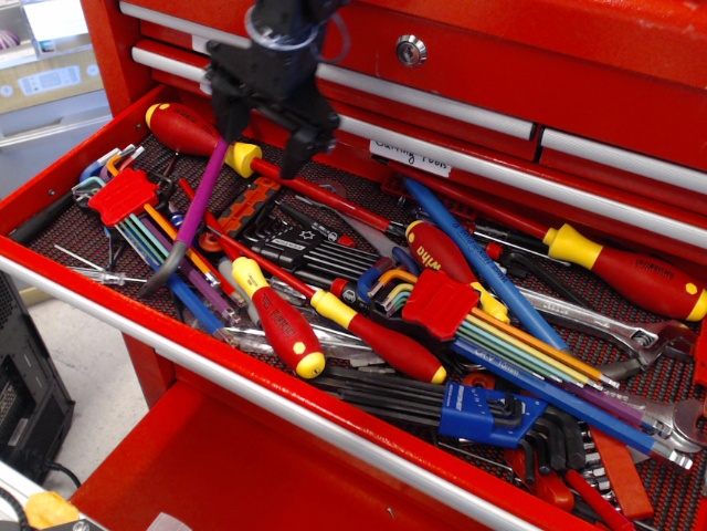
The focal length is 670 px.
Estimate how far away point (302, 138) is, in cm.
42.6
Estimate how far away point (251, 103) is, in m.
0.442
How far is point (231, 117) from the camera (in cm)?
45.9
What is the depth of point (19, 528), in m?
0.257
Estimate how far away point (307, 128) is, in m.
0.429
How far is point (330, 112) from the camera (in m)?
0.421
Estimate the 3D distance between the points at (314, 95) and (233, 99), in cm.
5.6
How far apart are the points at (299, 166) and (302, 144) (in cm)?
2.3
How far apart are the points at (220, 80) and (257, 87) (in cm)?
3.4
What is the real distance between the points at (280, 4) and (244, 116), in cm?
12.7
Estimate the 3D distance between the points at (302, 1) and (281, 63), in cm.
4.3
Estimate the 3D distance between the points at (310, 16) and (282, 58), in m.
0.034
